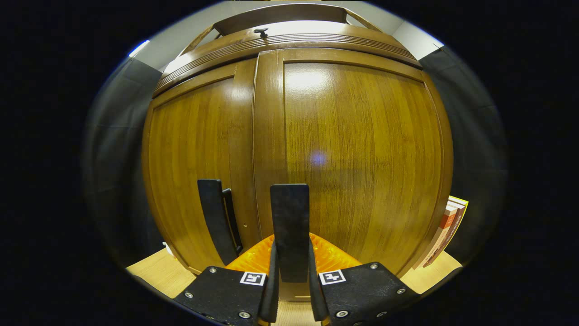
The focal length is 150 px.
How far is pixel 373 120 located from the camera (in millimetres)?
153

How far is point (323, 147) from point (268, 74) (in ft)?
0.427

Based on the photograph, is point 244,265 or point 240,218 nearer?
point 244,265

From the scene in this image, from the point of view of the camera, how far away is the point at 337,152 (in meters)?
0.160

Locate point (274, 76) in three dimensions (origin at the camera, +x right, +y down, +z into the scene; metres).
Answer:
(-0.021, -0.129, 0.150)

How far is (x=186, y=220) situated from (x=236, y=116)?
0.210m

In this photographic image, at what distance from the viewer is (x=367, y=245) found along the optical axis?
16.8 centimetres

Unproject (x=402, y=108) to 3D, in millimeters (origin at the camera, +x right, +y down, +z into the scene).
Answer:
(164, -95, 148)

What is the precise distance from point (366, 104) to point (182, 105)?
10.88 inches

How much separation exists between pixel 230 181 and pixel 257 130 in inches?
3.15

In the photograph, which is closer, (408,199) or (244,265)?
(244,265)

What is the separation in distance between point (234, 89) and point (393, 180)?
25.1 centimetres

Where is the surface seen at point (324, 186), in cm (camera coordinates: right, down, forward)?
(3.9, 2.7, 16.4)

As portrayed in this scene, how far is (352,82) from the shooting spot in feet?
0.493

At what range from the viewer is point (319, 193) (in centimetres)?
16.5

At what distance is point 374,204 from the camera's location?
16.2 cm

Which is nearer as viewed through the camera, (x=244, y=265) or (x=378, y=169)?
(x=244, y=265)

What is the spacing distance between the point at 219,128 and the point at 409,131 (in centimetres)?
26.4

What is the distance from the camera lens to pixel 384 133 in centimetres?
15.4

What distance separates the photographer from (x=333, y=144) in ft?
0.523

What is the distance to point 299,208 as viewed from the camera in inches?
4.60
